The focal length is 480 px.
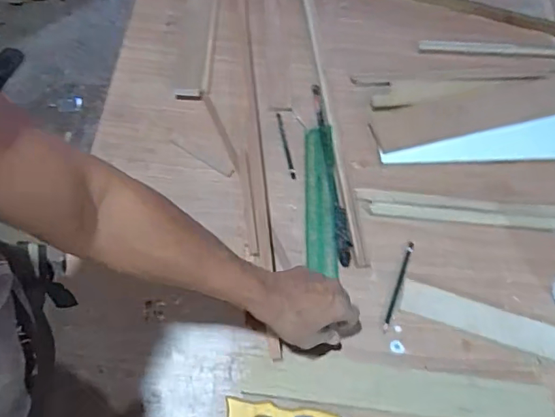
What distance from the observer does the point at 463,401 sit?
611mm

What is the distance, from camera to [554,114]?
78.6 centimetres

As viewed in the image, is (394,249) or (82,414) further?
(394,249)

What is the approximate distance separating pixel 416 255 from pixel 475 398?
0.193 metres

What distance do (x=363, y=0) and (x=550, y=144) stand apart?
0.419 meters

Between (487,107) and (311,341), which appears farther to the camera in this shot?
(487,107)

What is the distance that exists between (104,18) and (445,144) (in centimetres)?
147.9

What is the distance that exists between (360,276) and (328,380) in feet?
0.471

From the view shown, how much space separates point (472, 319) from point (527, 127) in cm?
33.3

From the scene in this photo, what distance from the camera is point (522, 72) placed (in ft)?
2.677

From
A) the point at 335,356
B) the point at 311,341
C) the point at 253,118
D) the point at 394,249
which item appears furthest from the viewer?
the point at 253,118

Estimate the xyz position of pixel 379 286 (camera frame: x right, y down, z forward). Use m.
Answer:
(0.141, 0.107, 0.673)

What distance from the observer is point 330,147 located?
75.3cm

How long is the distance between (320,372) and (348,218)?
0.217 m

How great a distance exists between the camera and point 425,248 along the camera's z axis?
0.701m

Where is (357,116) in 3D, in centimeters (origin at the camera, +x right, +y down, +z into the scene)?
(13.0, -15.0, 77.1)

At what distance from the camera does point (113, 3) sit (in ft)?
5.713

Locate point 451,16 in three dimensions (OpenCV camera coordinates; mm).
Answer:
(324, -359, 876)

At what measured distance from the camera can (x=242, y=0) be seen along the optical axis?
2.872ft

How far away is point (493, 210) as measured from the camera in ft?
2.371

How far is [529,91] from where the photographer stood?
800mm

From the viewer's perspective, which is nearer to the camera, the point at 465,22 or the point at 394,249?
the point at 394,249

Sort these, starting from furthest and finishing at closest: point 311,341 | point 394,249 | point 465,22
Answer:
point 465,22 → point 394,249 → point 311,341
